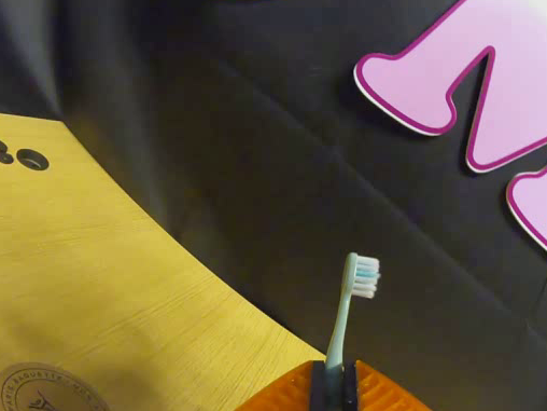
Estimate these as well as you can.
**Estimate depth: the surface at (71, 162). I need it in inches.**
19.0in.

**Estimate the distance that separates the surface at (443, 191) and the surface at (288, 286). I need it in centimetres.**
22.8cm.

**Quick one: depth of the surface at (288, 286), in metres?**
0.422m.

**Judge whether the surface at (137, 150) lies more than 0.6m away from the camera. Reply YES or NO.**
NO.

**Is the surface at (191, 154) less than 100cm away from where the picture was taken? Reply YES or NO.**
YES.

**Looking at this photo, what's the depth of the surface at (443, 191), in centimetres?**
32.8cm.

